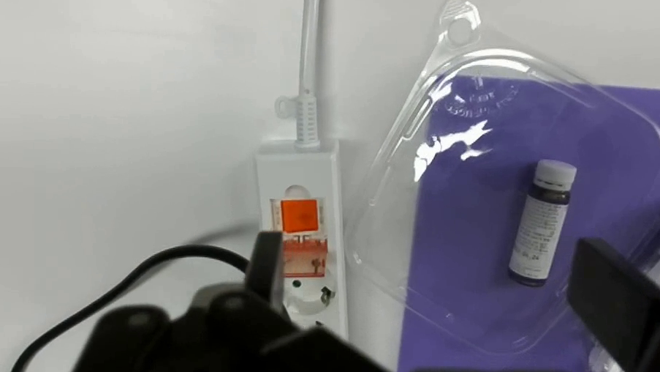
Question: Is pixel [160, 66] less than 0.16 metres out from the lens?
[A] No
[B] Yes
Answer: A

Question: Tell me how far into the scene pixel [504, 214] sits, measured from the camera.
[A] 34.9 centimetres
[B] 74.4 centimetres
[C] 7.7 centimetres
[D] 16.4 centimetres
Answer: A

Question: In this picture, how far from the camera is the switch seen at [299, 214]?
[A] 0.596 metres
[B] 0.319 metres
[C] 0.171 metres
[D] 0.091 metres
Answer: B

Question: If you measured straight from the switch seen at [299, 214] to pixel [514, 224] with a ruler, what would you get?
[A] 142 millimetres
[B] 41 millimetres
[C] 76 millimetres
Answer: A

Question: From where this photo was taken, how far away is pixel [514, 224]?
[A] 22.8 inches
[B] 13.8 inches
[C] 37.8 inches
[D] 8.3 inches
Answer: B

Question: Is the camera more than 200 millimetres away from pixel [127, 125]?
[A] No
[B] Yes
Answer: B

